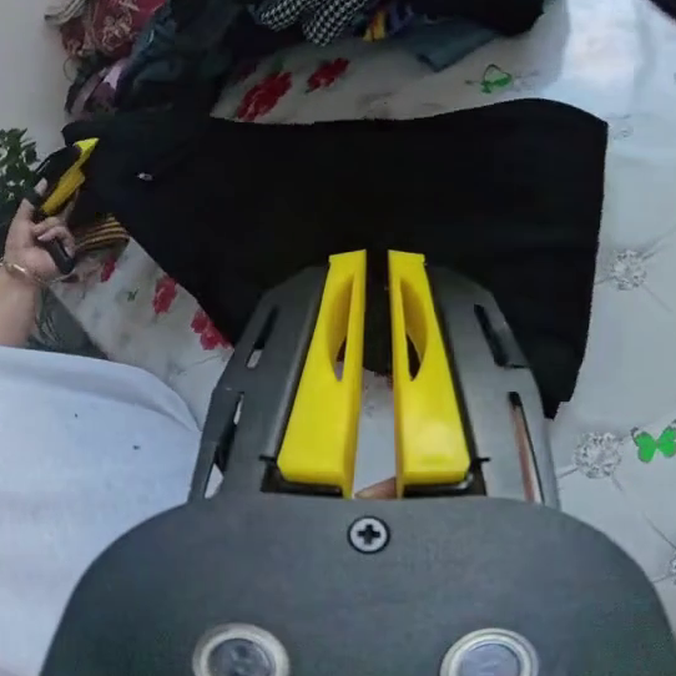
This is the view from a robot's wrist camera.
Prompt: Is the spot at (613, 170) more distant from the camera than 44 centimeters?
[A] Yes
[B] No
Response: [B] No

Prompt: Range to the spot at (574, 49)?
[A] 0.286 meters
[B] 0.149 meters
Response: [A] 0.286 meters

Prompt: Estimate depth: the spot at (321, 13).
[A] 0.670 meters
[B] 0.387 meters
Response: [B] 0.387 meters

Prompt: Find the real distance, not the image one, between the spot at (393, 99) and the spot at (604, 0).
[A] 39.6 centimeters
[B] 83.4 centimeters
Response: [A] 39.6 centimeters

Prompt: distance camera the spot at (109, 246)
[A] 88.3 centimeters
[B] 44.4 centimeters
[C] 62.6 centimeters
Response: [A] 88.3 centimeters

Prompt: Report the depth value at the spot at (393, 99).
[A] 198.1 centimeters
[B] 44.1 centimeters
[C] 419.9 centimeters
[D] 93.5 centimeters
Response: [B] 44.1 centimeters

